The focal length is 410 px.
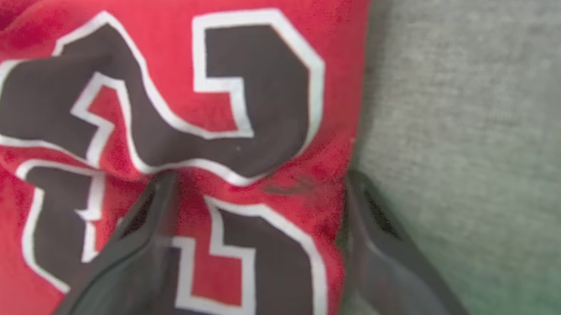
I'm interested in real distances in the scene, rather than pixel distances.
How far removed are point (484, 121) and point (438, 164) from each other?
13 mm

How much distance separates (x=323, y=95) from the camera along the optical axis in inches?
3.60

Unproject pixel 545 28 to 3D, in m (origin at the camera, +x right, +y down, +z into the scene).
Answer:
(0.052, -0.025, 0.082)

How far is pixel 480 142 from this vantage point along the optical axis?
9.0 centimetres

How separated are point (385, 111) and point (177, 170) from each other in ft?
0.17

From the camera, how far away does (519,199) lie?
0.09m

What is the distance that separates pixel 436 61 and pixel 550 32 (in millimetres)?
22

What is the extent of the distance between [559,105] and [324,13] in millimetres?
50

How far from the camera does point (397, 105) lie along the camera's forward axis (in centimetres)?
9.9

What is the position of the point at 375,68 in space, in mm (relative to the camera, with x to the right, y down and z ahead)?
(23, -22, 101)

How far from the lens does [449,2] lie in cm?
9.2

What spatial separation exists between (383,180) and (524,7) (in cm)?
4.6

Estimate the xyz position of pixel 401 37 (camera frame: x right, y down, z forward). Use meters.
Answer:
(0.028, -0.028, 0.097)

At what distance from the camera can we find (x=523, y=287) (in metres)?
0.09

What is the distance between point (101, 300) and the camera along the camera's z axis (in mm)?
68

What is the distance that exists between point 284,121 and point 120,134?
47mm

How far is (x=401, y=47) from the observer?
98 mm

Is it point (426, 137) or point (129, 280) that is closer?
point (129, 280)

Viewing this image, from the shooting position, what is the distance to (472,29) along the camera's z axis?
0.293ft
